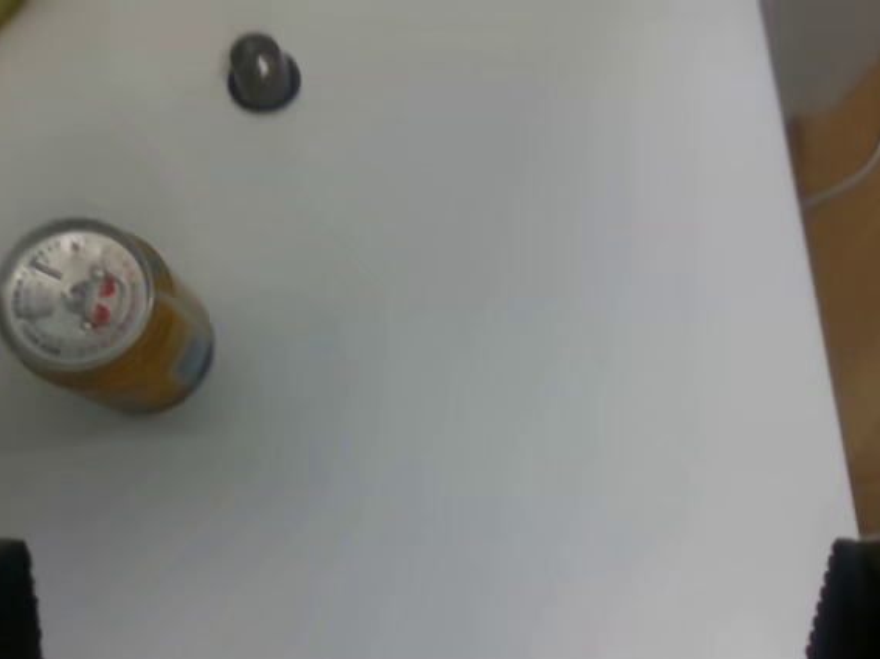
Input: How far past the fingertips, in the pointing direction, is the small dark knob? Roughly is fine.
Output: 37 cm
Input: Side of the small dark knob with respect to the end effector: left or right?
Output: left
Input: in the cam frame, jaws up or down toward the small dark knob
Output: up
